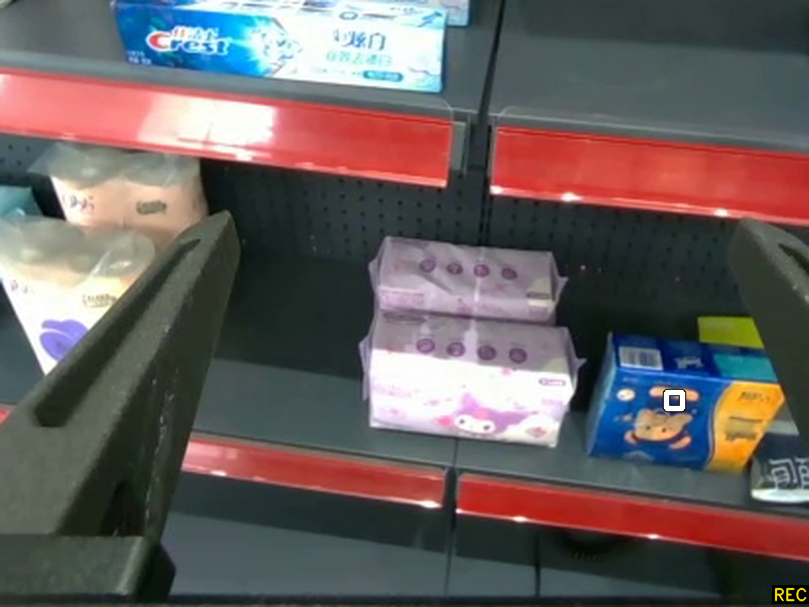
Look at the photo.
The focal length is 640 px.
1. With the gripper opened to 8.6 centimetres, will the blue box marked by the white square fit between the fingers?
No.
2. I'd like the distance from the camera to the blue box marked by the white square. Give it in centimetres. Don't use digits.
Fifty-nine centimetres.
